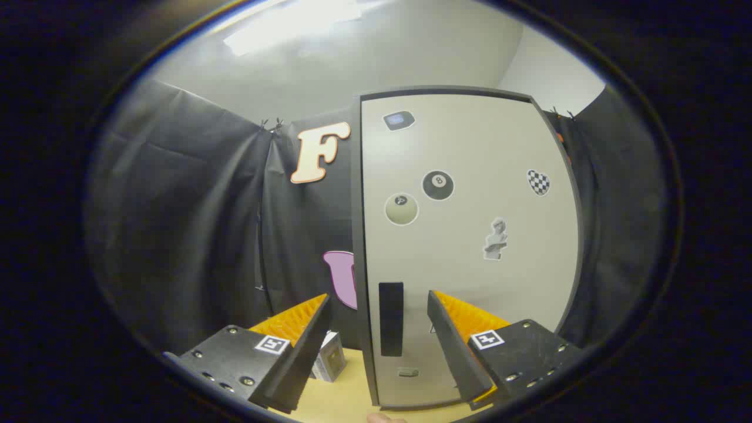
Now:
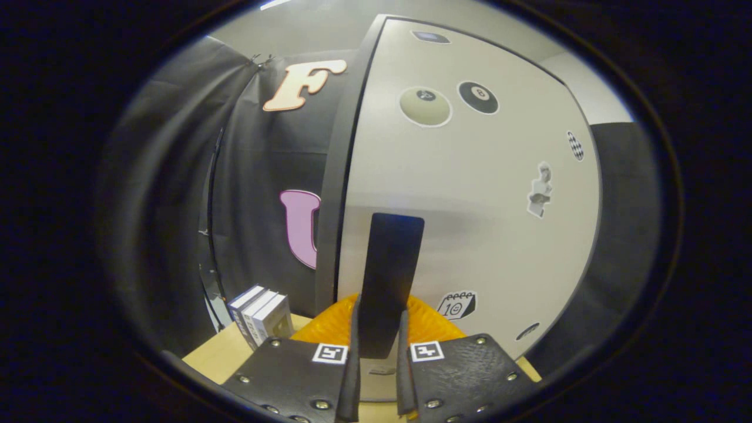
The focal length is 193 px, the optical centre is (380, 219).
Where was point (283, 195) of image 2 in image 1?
[325, 255]
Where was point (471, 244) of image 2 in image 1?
[445, 290]
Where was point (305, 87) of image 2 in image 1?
[321, 156]
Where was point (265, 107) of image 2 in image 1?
[292, 179]
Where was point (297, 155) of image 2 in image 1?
[330, 221]
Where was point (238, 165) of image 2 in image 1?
[281, 231]
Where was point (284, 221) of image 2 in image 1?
[330, 276]
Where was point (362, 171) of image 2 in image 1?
[371, 259]
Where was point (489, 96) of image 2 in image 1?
[446, 180]
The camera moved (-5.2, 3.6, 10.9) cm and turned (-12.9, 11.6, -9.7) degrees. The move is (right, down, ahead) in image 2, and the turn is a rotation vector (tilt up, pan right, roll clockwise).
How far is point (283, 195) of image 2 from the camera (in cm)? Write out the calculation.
Match in image 1: (325, 255)
Lens distortion: too large to triangulate
Estimated depth: about 51.8 cm
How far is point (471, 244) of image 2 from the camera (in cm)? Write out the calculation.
Match in image 1: (445, 290)
Lens distortion: too large to triangulate
Estimated depth: about 14.1 cm
